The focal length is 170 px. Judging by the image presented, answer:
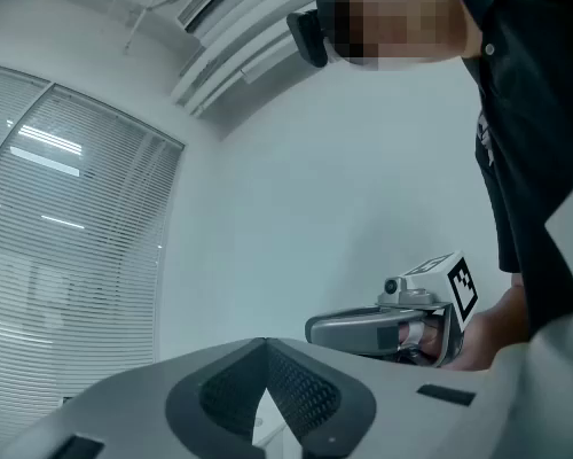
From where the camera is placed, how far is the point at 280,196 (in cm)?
91.5

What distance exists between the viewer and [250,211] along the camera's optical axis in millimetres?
998

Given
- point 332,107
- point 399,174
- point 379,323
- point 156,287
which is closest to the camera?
point 379,323

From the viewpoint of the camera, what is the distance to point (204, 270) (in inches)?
42.05

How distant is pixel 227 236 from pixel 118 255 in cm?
63.6

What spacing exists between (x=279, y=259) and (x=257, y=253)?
0.142 m

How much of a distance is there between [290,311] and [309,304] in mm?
96

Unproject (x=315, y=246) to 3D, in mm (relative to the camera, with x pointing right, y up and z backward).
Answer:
(124, -69, -724)

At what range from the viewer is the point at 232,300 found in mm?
862

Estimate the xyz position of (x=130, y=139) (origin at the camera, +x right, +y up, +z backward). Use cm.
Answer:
(-101.3, 64.3, -84.3)

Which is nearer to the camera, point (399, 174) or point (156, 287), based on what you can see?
point (399, 174)

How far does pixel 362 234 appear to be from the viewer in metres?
0.640

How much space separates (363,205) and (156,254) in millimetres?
1112

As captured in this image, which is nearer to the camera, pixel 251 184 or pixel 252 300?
pixel 252 300

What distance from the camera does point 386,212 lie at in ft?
2.022

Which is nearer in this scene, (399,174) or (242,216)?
(399,174)

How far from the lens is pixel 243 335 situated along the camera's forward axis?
2.471 ft

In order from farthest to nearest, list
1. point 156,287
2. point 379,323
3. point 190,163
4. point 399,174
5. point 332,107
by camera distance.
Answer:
point 190,163 → point 332,107 → point 156,287 → point 399,174 → point 379,323

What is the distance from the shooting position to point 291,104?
1.141 meters

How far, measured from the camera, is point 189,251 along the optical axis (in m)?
1.020

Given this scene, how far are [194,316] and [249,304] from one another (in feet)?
1.413

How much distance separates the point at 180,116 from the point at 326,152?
1.291 meters

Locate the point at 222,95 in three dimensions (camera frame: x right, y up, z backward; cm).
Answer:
(-65.6, 149.1, -161.3)
